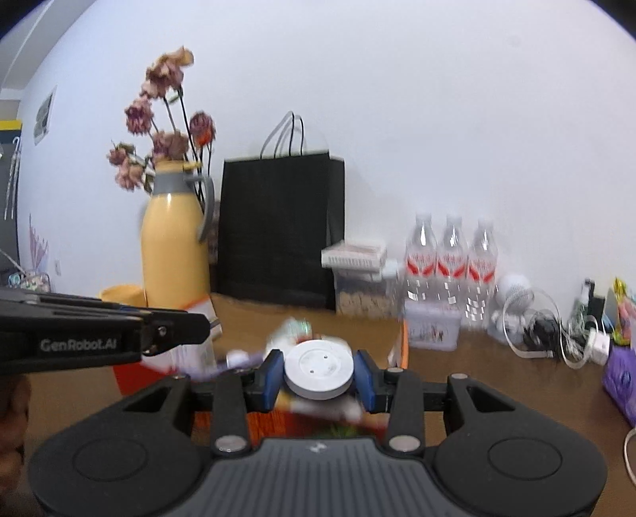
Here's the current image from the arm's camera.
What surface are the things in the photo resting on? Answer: They are on a brown tabletop against a plain white wall.
The white round disc at pixel (319, 368) or the wooden table at pixel (497, 378): which one is farther away from the camera? Return JSON. Answer: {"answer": "wooden table"}
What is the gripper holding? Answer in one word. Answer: Disc
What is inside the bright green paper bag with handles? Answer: The bag with handles is black, not green.
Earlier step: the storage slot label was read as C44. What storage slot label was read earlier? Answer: It was C44.
